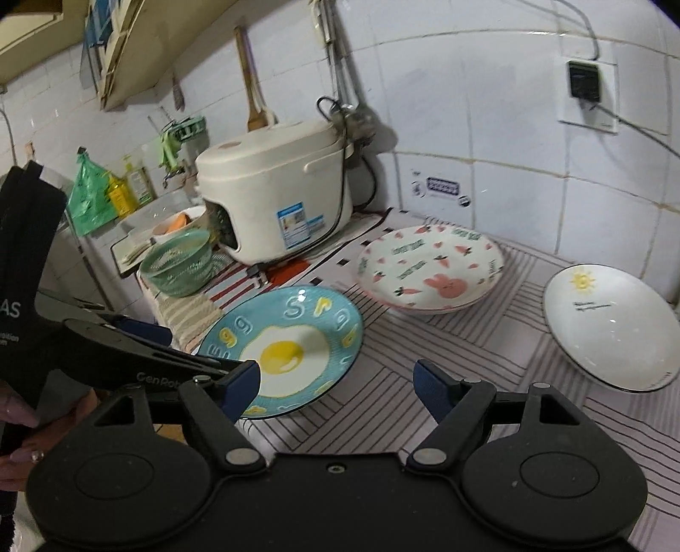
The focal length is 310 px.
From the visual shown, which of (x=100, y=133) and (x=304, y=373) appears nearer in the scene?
(x=304, y=373)

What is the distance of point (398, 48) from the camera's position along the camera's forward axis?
381 millimetres

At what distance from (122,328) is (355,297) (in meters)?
0.29

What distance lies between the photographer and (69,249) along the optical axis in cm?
118.5

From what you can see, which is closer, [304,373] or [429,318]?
[304,373]

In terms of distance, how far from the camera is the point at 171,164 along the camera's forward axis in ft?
3.12

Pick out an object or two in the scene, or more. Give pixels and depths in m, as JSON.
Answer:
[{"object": "sun drawing", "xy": [584, 282], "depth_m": 0.301}]

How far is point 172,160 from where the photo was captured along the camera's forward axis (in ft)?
3.07

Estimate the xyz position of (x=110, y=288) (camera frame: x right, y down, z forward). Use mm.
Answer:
(-1206, -16, 1395)

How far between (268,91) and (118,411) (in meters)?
0.78

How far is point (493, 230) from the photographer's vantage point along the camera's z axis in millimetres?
460

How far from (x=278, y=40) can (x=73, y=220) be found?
4.483 ft

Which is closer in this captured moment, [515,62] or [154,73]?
[515,62]

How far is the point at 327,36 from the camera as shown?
1.328 feet

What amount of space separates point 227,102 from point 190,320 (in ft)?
2.28

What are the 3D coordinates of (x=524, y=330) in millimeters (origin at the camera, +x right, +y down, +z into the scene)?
(211, 43, 304)

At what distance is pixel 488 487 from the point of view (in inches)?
1.73

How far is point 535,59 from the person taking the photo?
0.837 ft
